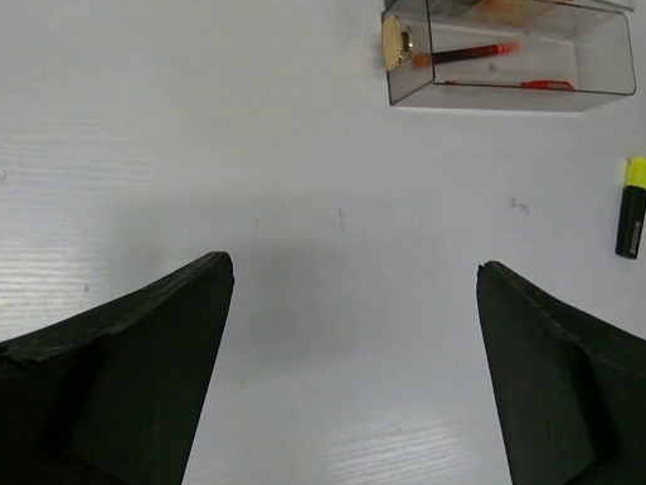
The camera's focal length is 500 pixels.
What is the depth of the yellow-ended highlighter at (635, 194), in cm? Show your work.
Real size ≈ 10.6 cm
Endpoints: (624, 257), (642, 158)
Size in pixels = √((642 − 624)² + (257 − 158)²) = 101 px
Depth = focal length × real size ÷ size in pixels = 500 × 10.6 ÷ 101 = 52.5 cm
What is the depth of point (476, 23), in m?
0.447
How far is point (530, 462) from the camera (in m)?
0.098
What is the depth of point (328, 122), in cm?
38.1
